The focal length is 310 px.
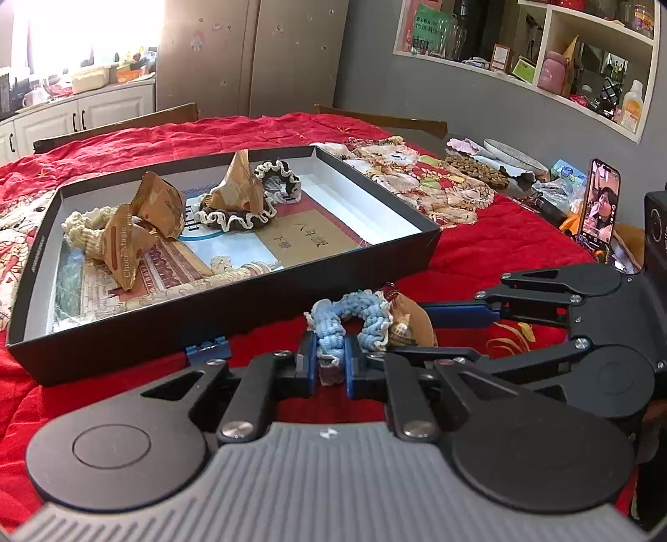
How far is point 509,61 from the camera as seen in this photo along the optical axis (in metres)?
0.810

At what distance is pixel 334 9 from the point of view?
3.808 feet

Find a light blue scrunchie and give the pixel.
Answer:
(354, 318)

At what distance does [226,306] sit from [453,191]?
0.380m

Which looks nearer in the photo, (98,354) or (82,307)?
(98,354)

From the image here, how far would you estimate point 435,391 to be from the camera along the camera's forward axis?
86 millimetres

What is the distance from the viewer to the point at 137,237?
0.631 feet

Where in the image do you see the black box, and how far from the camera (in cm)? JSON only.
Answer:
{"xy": [234, 300], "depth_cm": 16.4}

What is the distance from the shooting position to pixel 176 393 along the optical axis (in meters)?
0.076

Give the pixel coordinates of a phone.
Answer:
(600, 208)

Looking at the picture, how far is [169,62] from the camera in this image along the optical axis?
0.987 m

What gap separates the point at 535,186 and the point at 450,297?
582 millimetres

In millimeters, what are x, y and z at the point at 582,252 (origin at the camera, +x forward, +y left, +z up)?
(348, -375, 19)

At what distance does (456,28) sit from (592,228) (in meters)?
1.108

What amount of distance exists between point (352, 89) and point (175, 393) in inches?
65.30

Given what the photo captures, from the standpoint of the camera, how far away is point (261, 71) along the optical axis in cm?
122.0

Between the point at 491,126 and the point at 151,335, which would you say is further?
the point at 491,126

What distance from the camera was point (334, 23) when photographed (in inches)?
47.64

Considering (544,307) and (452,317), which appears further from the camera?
(452,317)

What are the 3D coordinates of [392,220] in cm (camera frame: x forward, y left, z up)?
(28.7, -5.9, 4.2)
